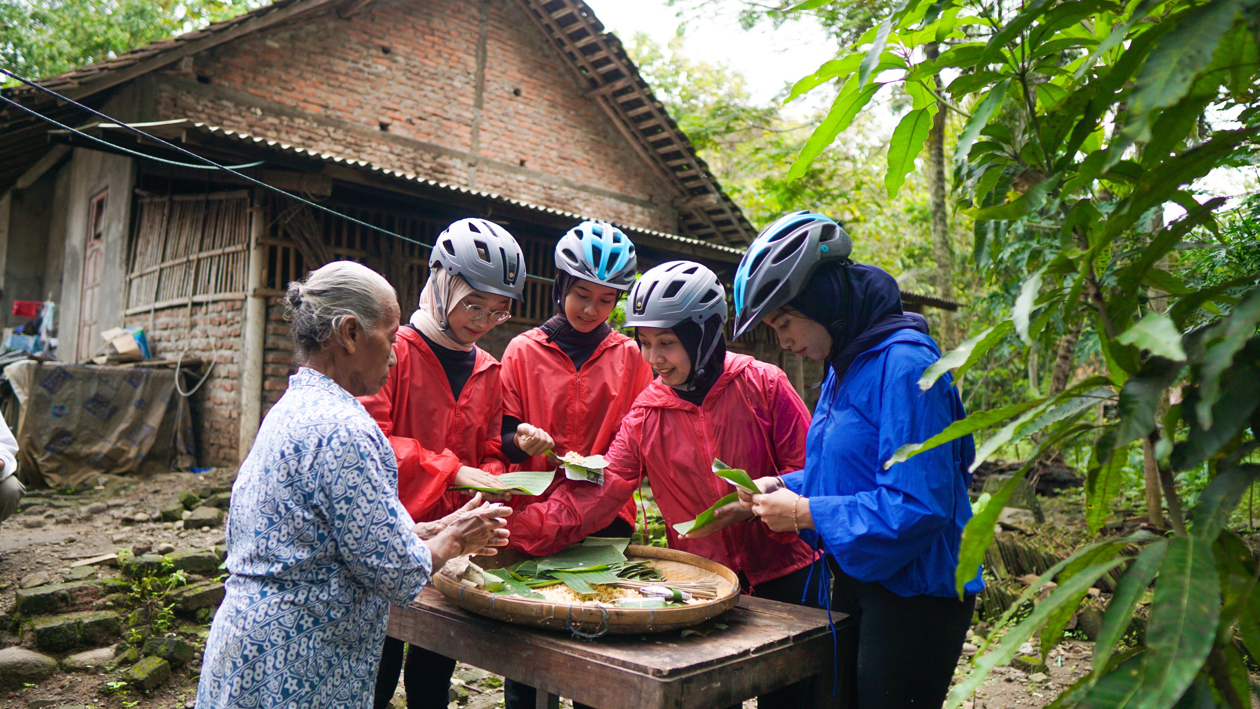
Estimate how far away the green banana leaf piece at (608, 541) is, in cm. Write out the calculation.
Edges: (582, 543), (627, 545)
Actual size ≈ 16.1 cm
Size in the image = sqrt((627 - 582)^2 + (545 - 543)^2) = 45 px
Focal length ≈ 780 px
Distance from the camera = focal length * actual size / size in the image = 780 * 16.1 / 45 = 279.1 cm
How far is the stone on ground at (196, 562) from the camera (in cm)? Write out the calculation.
Edges: (165, 555), (220, 562)
Actual size ≈ 39.4 cm
Size in the image = sqrt((220 - 165)^2 + (562 - 555)^2) = 55 px
Distance from the camera = focal length * actual size / size in the image = 780 * 39.4 / 55 = 558.8 cm
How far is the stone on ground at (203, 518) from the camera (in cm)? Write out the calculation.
Edges: (183, 518), (222, 516)
Actual size ≈ 34.6 cm
Size in the image = sqrt((222 - 183)^2 + (518 - 516)^2) = 39 px
Distance from the camera = focal length * actual size / size in the image = 780 * 34.6 / 39 = 692.0 cm
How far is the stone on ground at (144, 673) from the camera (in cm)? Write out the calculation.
Edges: (131, 686), (165, 659)
Actual size ≈ 23.9 cm
Size in the image = sqrt((165 - 131)^2 + (686 - 659)^2) = 43 px
Distance from the camera = focal length * actual size / size in the image = 780 * 23.9 / 43 = 433.5 cm
